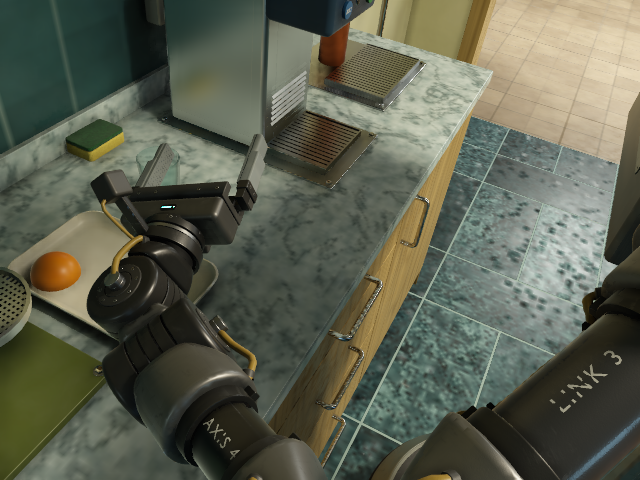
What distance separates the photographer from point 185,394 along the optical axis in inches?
14.93

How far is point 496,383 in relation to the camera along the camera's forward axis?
188.4cm

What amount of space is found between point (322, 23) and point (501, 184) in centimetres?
204.7

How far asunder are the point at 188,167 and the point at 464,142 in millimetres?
2213

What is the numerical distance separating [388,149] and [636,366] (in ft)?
3.157

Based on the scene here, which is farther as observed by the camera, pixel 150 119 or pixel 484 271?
pixel 484 271

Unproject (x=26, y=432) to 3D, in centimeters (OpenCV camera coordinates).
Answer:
(-34.7, 22.7, 65.9)

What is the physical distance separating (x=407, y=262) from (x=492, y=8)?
1811 mm

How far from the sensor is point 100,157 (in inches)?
42.90

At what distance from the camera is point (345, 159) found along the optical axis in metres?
1.163

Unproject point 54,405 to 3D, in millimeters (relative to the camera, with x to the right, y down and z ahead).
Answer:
(-327, 204, 688)

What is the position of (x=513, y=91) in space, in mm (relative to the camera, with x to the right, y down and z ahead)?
(1223, -938, 3528)

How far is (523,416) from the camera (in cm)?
29.8

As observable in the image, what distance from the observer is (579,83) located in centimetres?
372.0

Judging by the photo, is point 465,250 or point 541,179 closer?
point 465,250

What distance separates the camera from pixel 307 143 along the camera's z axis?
3.815 ft

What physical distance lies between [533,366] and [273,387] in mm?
1466

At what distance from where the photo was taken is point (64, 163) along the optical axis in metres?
1.064

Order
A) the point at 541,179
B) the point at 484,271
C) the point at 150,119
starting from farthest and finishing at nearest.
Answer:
the point at 541,179 → the point at 484,271 → the point at 150,119

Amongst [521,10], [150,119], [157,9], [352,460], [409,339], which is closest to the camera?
[157,9]

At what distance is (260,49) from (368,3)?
0.715 ft

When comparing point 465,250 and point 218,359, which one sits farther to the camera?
point 465,250

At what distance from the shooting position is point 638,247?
344mm
